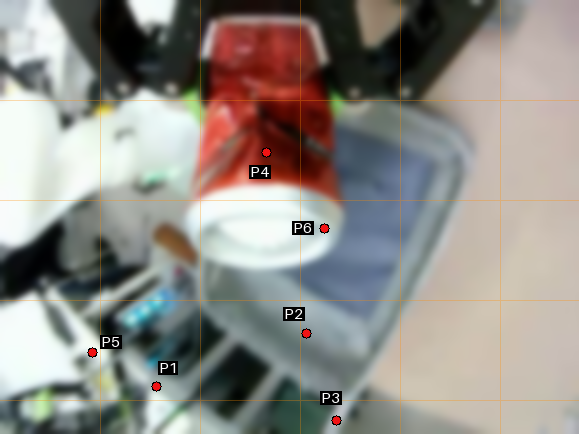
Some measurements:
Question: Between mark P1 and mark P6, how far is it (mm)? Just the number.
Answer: 1332

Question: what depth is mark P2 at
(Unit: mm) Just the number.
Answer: 376

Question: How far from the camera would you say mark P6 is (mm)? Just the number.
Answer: 103

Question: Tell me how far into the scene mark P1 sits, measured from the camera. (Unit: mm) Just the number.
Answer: 1107

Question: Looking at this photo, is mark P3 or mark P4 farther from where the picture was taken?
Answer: mark P3

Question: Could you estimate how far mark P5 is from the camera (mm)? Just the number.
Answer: 1181

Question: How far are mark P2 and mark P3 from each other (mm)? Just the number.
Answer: 998

